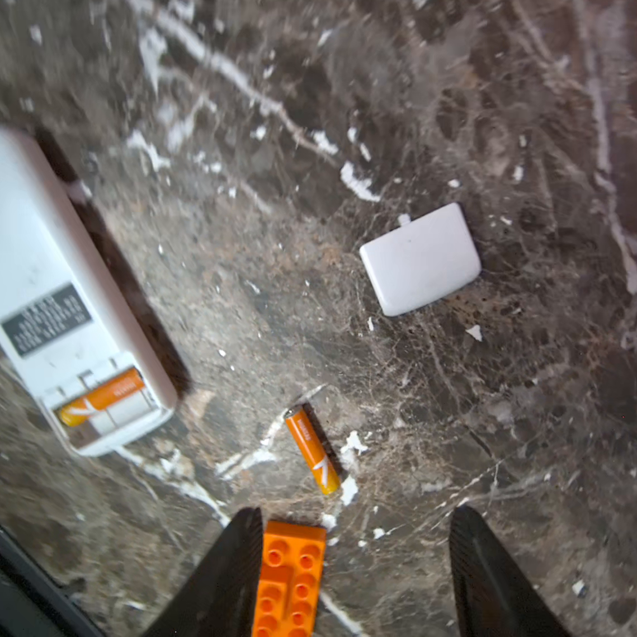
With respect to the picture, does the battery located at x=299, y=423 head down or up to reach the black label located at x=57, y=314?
Up

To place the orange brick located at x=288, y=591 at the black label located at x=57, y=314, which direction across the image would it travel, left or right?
Left

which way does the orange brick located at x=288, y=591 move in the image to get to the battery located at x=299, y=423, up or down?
Up

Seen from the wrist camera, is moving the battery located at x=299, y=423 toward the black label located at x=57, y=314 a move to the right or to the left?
Left

